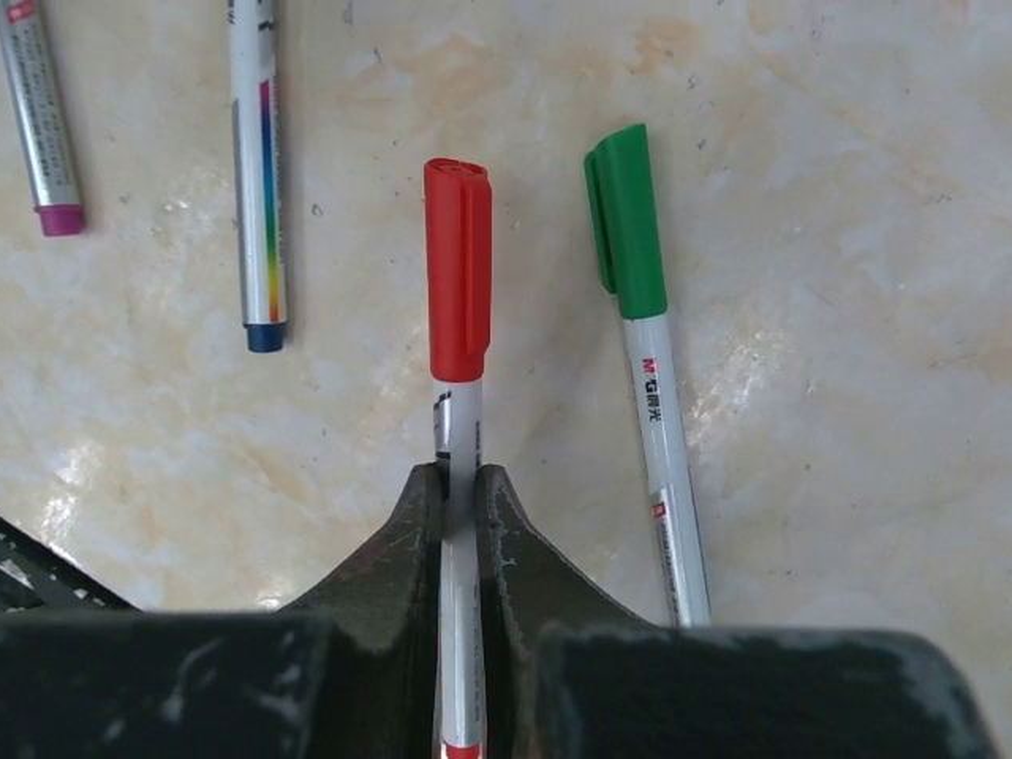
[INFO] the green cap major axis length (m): 0.041
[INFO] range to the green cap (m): 0.150
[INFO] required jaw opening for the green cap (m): 0.014
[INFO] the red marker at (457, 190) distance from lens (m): 0.122
